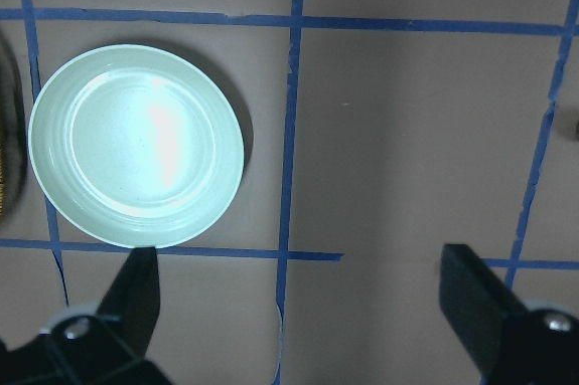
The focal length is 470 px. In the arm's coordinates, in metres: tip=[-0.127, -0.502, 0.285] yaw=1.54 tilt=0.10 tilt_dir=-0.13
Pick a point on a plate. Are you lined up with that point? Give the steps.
Plate: pixel (137, 144)
Going straight down, the gripper lands at: (286, 91)
Gap right in the image: about -0.141 m
Gap up in the image: about -0.047 m
Image right, in the arm's axes = (cos(yaw), sin(yaw)) = (cos(1.54), sin(1.54)) = (0.031, 1.000)
Image up, in the arm's axes = (-sin(yaw), cos(yaw)) = (-1.000, 0.031)
Move = gap right * image right + gap up * image up = -0.141 * (0.031, 1.000) + (-0.047) * (-1.000, 0.031) = (0.043, -0.142) m
Target = tip + move = (-0.127, -0.502) + (0.043, -0.142) = (-0.084, -0.644) m
Length of the move = sqrt(0.043^2 + (-0.142)^2) = 0.148 m
Lined up (within 0.02 m)? 0.148 >= 0.02, so no
